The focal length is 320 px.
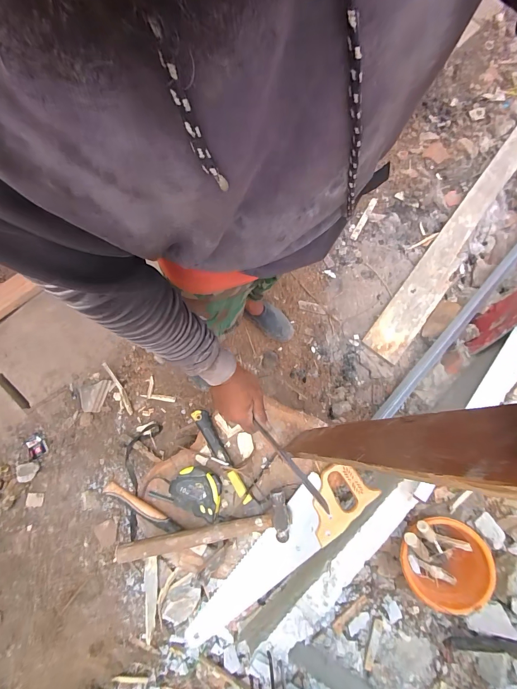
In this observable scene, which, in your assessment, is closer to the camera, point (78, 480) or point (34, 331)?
point (78, 480)

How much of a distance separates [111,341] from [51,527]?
28.17 inches

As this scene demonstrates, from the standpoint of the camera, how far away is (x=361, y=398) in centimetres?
130.0

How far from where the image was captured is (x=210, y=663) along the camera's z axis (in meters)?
1.153

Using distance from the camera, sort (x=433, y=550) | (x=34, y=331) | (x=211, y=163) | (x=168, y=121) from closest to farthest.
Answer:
1. (x=168, y=121)
2. (x=211, y=163)
3. (x=433, y=550)
4. (x=34, y=331)

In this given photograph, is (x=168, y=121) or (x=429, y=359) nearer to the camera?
(x=168, y=121)

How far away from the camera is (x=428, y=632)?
1.089 meters

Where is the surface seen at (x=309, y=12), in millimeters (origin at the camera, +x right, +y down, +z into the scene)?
(25, -162, 158)

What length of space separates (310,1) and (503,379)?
50.83 inches

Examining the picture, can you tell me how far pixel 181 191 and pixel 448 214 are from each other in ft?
5.264

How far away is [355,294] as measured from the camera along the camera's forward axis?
1.382 m

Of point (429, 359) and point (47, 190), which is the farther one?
point (429, 359)

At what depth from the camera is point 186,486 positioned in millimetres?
662

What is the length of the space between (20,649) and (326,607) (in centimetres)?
101.1

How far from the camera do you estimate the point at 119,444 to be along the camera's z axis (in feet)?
4.089

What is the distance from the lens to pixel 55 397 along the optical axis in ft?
4.410

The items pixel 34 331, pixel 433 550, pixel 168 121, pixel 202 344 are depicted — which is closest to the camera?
pixel 168 121

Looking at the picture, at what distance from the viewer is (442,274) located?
1.364 meters

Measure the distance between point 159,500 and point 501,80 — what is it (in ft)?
8.168

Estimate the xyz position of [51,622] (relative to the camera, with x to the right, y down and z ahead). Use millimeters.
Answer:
(-700, 941, 1093)

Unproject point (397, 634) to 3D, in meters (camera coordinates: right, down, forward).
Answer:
(0.462, 0.960, 1.072)

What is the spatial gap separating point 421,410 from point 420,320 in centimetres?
36.6

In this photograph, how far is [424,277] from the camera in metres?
1.360
